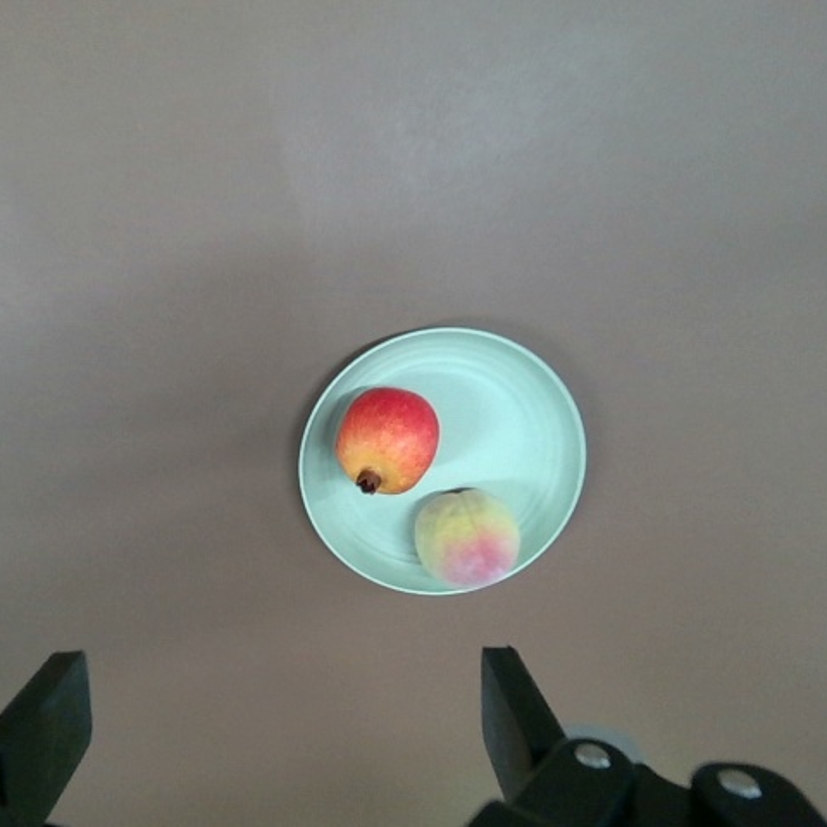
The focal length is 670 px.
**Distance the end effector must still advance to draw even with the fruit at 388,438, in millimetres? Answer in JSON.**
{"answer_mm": 295}

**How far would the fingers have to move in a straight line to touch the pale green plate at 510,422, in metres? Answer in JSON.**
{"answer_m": 0.402}

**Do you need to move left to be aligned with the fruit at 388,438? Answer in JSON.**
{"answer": false}

